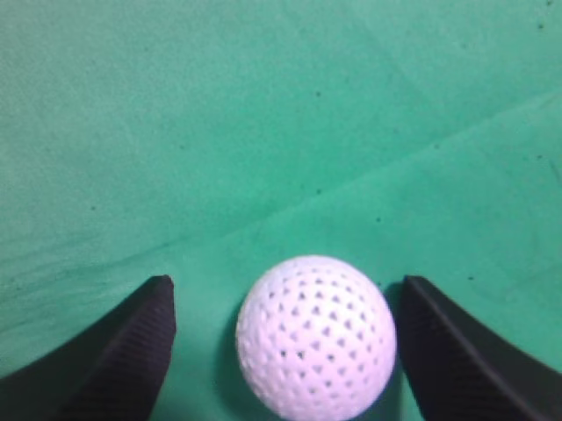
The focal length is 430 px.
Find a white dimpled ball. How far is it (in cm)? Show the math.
Position in the image: (317, 332)
Endpoints: (236, 338), (395, 338)
Size in pixels = 395 − 236 = 159 px
Actual size ≈ 3.8 cm
Depth = focal length × actual size ÷ size in pixels = 430 × 3.8 ÷ 159 = 10.3 cm
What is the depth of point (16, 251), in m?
0.139
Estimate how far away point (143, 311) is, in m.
0.096
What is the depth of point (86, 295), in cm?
14.0
